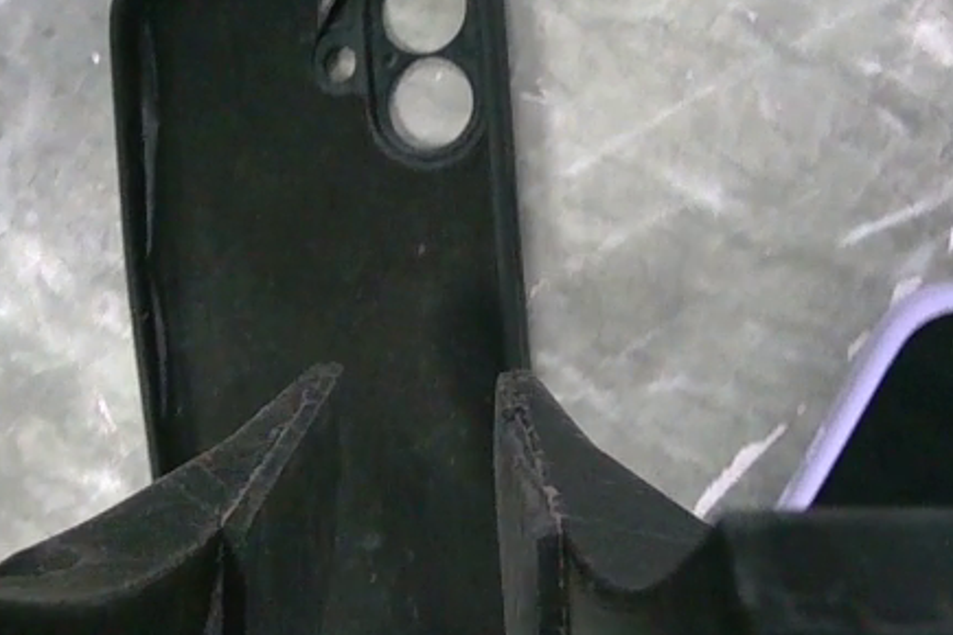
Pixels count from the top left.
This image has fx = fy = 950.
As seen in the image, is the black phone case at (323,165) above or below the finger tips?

above

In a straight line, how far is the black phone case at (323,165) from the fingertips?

0.054 meters

